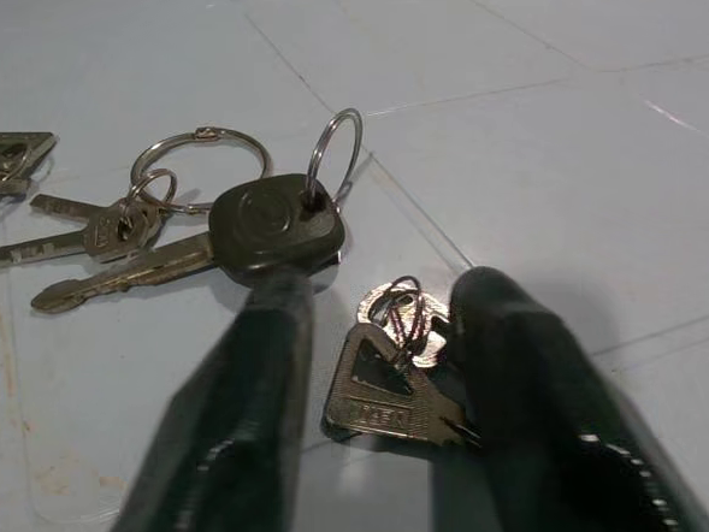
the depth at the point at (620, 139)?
6.6 inches.
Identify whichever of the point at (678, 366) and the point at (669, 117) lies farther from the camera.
The point at (669, 117).
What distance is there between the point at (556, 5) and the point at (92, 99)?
8.5 inches.
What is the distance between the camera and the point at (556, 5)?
9.5 inches.
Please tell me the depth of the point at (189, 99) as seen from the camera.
7.0 inches.
